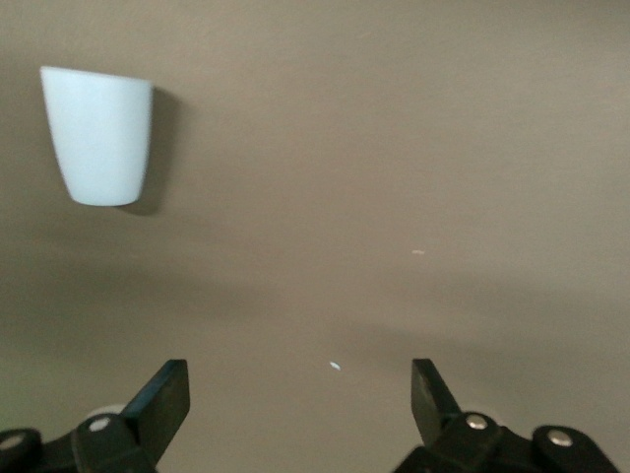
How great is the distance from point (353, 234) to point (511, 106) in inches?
7.28

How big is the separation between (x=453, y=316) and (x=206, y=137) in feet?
1.001

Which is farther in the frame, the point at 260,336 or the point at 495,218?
the point at 260,336

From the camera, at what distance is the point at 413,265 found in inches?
15.06

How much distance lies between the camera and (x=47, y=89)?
0.306 metres

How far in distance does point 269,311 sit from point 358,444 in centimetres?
19.0

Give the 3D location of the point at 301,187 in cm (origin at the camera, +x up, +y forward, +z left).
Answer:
(4.8, 36.8, 1.5)

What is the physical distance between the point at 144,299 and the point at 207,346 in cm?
8.3

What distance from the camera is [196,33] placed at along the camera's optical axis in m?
0.339

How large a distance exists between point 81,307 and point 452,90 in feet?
1.427

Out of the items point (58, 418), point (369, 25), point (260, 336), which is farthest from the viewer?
point (58, 418)

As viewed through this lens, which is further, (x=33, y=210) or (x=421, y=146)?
(x=33, y=210)

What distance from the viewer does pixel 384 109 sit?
0.349m

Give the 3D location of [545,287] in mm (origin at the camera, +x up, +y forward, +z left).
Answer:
(-50, 383, -231)

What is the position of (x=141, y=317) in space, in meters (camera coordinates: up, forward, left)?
(-0.086, 0.407, 0.189)

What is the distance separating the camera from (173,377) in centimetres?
13.6

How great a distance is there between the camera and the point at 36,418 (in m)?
0.440

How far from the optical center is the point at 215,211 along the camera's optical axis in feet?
1.235

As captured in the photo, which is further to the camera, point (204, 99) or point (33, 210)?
point (33, 210)

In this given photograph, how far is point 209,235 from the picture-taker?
0.382 metres

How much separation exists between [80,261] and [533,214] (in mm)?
459

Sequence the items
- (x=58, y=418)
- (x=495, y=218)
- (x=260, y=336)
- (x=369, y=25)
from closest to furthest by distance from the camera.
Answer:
(x=369, y=25)
(x=495, y=218)
(x=260, y=336)
(x=58, y=418)

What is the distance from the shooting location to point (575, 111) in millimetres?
343
